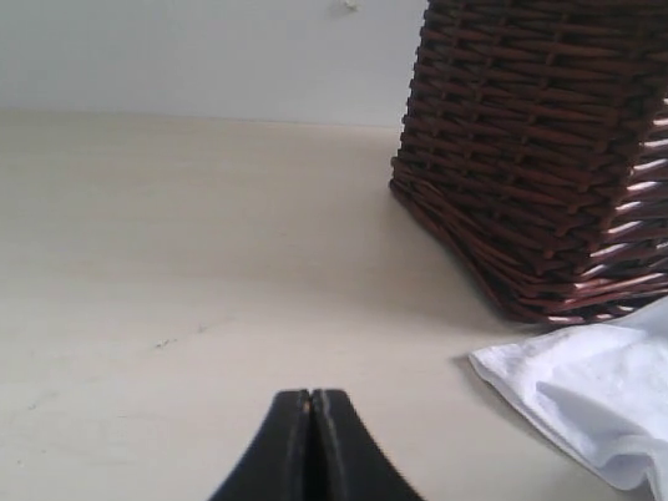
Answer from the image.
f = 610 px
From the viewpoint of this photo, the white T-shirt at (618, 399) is 14.4 inches away.
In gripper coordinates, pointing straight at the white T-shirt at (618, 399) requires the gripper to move down.
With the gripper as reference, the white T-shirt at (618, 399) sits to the right.
